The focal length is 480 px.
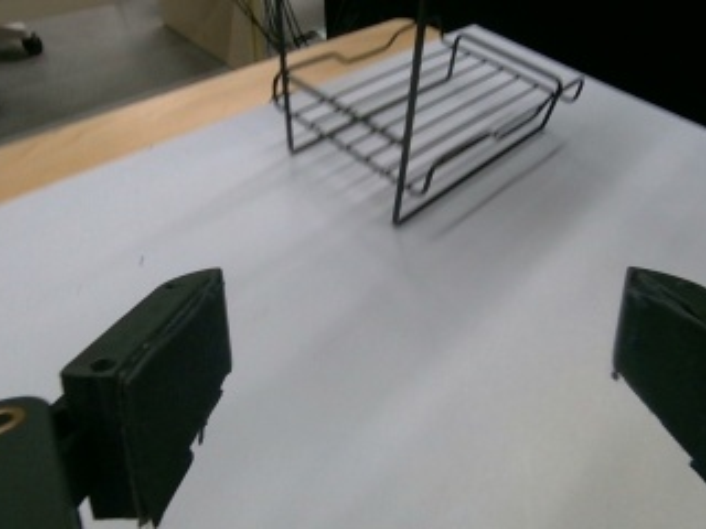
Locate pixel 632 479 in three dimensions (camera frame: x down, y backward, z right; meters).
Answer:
(0.098, -0.211, 0.127)

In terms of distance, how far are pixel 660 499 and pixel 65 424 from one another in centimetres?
24.0

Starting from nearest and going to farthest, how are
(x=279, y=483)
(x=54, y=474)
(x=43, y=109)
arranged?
(x=54, y=474) → (x=279, y=483) → (x=43, y=109)

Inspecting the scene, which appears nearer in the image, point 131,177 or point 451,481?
point 451,481

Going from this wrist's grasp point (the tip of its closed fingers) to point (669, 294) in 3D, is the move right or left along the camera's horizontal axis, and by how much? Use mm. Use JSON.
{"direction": "right", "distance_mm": 39}

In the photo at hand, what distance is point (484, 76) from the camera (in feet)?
1.525

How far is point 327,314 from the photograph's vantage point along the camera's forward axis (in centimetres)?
26.4

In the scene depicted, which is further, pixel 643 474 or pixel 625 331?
pixel 643 474

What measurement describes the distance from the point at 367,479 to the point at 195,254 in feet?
0.533

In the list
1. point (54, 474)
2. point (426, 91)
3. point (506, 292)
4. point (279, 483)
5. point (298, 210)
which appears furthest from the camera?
point (426, 91)

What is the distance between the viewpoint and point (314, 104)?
404 millimetres

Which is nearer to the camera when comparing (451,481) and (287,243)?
(451,481)

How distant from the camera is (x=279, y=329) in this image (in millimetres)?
256

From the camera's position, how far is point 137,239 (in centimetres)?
29.4

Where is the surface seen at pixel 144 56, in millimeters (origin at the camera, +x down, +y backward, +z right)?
(-740, -1721, -738)

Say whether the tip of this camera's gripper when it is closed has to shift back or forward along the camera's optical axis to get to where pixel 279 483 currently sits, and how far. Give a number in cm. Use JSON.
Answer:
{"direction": "forward", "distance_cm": 9.1}

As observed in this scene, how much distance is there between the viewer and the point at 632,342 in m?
0.085

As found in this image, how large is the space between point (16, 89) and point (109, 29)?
0.481m

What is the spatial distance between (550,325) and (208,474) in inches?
7.58

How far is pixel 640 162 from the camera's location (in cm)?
38.4

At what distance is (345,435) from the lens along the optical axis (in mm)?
219

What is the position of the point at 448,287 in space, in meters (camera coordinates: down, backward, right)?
(0.014, -0.282, 0.057)

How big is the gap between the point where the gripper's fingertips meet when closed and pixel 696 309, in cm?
5.7

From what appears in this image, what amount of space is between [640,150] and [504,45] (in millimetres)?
208

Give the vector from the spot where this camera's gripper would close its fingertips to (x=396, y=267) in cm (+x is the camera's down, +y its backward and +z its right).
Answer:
(-0.5, -17.8, 1.2)

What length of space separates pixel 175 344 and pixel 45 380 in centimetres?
20.0

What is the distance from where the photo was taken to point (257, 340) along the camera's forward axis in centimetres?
25.0
